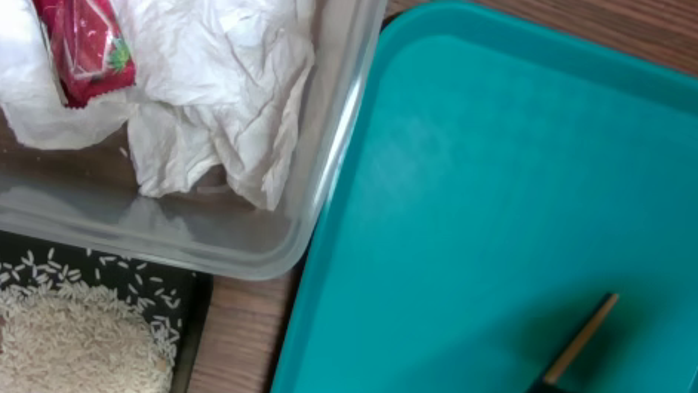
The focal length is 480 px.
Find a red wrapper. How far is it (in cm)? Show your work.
Position in the image: (77, 39)
Edges: (51, 47), (118, 26)
Apparent size = sqrt((118 - 51)^2 + (47 - 26)^2) = 70 px
True size: about 3.1 cm
Distance from the camera = focal length * true size / apparent size = 480 * 3.1 / 70 = 21.3 cm
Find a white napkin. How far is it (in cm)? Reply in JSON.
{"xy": [211, 88], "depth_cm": 22.7}
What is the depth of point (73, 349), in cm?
27.6
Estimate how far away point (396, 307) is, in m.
0.29
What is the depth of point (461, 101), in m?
0.27
